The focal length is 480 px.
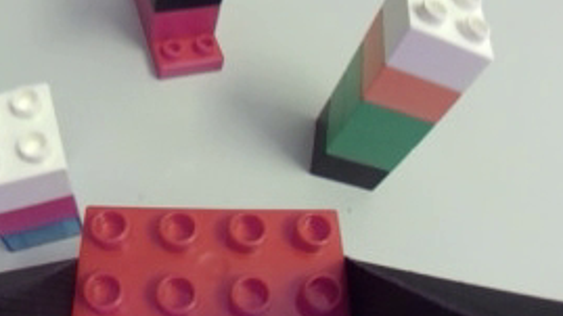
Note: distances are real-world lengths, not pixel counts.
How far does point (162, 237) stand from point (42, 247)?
0.081 meters

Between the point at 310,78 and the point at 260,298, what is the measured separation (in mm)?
149

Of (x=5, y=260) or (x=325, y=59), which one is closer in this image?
(x=5, y=260)

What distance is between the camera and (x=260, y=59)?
0.236m

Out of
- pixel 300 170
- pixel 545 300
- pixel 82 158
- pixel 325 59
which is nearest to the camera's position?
pixel 545 300

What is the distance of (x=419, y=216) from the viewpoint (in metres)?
0.218

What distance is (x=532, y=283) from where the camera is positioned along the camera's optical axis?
8.62 inches

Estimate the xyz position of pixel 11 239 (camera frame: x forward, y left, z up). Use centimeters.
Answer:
(14.8, 9.5, -3.0)

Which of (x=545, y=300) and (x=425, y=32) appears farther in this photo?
(x=425, y=32)

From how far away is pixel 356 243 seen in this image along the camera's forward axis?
0.663 ft

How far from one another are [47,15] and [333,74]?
0.500 ft

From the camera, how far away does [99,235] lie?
11.3 centimetres

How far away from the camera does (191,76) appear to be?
0.723 feet

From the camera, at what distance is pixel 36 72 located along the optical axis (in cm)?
19.8

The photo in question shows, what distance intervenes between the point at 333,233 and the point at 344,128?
0.066m

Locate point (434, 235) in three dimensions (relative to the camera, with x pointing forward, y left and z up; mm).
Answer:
(216, -73, -36)

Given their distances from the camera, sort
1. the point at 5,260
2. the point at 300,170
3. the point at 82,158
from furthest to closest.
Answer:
1. the point at 300,170
2. the point at 82,158
3. the point at 5,260

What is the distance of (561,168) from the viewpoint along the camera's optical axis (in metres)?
0.267

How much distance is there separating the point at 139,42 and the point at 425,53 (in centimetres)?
14.2

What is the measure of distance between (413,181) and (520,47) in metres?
0.170

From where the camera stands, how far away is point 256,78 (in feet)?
0.755

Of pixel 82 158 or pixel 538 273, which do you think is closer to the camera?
pixel 82 158

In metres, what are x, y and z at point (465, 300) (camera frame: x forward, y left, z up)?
(0.076, -0.032, -0.024)
